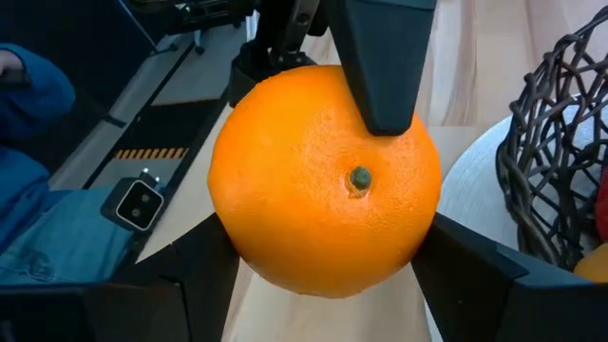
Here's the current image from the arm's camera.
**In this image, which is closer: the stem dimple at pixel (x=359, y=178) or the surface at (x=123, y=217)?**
the stem dimple at pixel (x=359, y=178)

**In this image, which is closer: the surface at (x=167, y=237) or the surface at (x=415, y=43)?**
the surface at (x=415, y=43)

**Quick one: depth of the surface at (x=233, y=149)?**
0.081 m

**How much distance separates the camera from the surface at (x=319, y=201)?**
0.073 m

